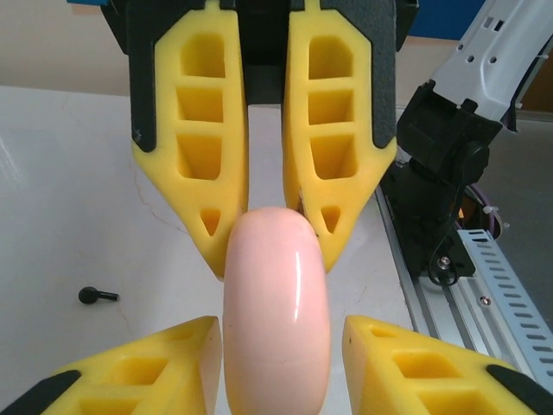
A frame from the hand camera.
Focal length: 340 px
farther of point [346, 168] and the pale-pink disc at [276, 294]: point [346, 168]
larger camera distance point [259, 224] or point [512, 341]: point [512, 341]
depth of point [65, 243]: 0.347 meters
